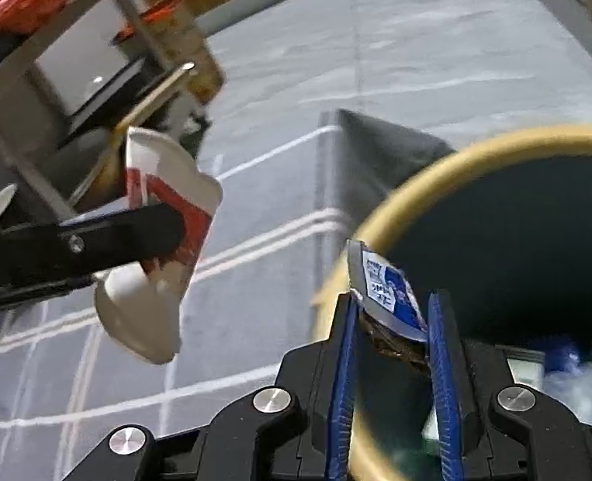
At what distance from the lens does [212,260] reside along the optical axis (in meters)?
0.419

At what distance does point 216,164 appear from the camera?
526mm

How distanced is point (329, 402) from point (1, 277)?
97 millimetres

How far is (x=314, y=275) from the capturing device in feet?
1.117

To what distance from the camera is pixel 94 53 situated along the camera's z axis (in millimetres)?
1287

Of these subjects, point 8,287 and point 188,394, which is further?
point 188,394

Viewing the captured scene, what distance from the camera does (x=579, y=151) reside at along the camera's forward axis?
0.850ft

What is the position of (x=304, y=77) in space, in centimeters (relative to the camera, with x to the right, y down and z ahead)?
(1.2, -38.9, 110.6)

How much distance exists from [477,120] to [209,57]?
0.848 m

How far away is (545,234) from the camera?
1.028 ft

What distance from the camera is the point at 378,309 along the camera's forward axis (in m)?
0.118

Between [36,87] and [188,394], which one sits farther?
[36,87]

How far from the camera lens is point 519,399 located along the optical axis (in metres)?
0.074

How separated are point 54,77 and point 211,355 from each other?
112.1 cm

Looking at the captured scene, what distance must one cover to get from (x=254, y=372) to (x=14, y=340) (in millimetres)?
396

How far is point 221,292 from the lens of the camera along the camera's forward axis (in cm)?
38.5

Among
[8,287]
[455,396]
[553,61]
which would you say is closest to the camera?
[455,396]

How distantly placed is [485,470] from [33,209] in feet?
2.024

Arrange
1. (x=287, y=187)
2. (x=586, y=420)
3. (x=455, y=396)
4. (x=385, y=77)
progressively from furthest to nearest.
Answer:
(x=385, y=77) > (x=287, y=187) > (x=586, y=420) > (x=455, y=396)

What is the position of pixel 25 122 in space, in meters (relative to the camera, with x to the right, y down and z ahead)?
(-0.703, -0.270, 1.048)

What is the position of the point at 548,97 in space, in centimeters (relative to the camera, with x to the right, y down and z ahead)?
(39.9, -22.8, 66.2)

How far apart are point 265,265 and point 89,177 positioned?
0.511 m

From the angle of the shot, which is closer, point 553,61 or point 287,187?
point 287,187
